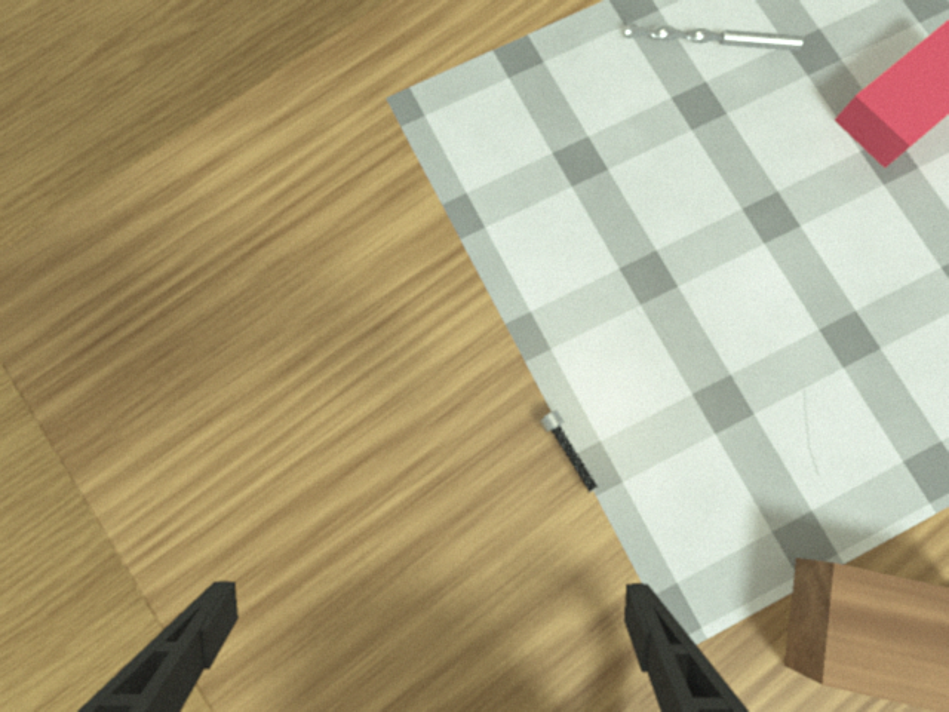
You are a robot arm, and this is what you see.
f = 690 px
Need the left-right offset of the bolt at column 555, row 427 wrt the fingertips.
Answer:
3.7 centimetres right
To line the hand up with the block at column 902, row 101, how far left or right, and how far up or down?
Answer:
16.8 centimetres right, then 11.8 centimetres up
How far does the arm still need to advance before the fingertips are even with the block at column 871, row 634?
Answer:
5.0 centimetres
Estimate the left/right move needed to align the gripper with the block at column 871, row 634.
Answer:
12.8 centimetres right
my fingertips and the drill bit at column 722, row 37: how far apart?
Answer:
24.8 centimetres
